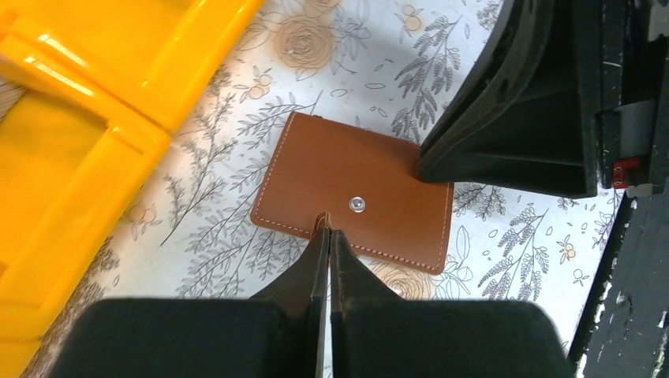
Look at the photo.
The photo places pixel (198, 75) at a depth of 19 cm.
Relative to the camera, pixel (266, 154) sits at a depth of 21 cm.
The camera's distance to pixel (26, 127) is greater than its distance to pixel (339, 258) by 10 cm.
